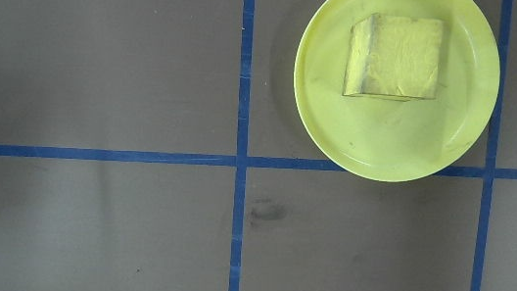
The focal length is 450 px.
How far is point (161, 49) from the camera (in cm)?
40.8
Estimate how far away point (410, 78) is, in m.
0.358
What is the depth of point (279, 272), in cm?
43.7
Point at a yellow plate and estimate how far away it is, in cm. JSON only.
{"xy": [383, 140], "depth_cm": 42.3}
